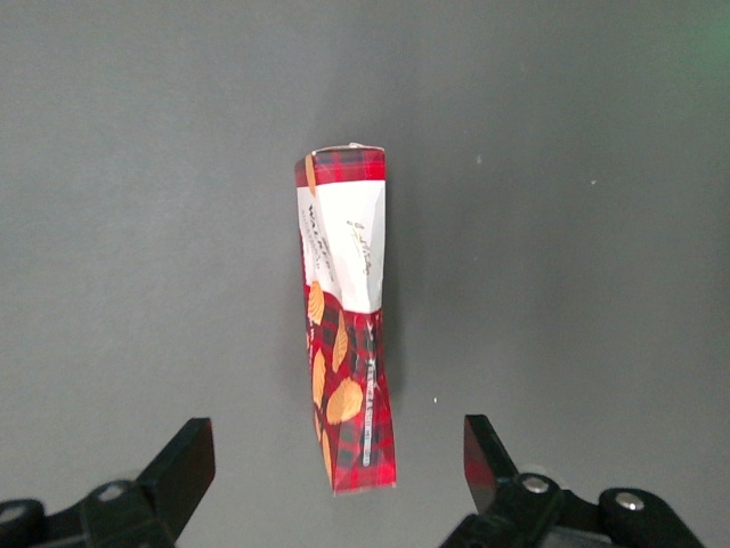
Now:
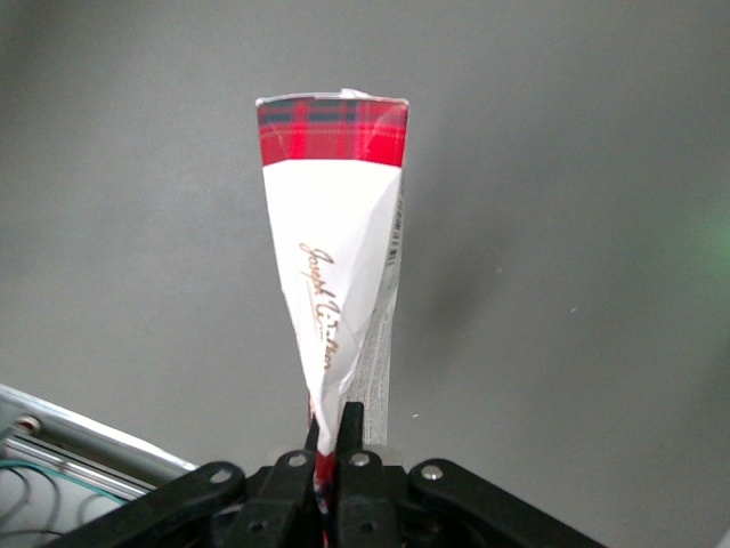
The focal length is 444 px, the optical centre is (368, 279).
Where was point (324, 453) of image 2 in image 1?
on the gripper
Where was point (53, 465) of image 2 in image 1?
out of view
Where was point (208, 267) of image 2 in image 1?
[57, 301]
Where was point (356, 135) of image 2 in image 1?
moved
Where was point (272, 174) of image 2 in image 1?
moved
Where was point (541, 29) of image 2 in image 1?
out of view
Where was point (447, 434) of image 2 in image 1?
[490, 408]
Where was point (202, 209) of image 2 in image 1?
[7, 215]
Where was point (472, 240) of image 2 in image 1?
[432, 129]
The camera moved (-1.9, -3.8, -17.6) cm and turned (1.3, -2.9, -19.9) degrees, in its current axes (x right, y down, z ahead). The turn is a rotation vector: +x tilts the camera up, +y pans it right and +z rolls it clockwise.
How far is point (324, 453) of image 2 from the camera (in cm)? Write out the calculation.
Match in image 1: it moves with the camera, so can't triangulate
Depth ≈ 12.4 cm
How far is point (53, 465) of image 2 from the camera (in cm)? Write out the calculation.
Match in image 1: out of view, so can't triangulate
Depth ≈ 52.4 cm
